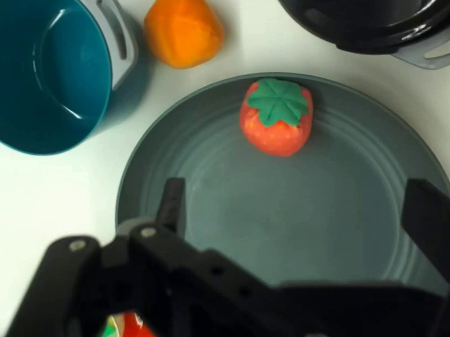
Is the strip of image to the left of the shallow dark-grey round pan near x=294, y=213 narrower than the strip to its right?
no
Suppose the shallow dark-grey round pan near x=294, y=213 and a cup placed at the exact middle of the image trade positions. Which way does the shallow dark-grey round pan near x=294, y=213 travel, right or left?
left
